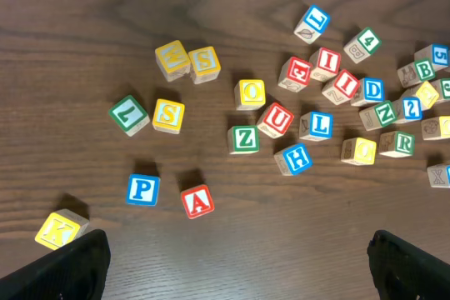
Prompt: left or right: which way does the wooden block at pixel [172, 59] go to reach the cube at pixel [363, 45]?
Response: right

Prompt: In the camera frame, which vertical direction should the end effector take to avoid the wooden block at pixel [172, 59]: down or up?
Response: down

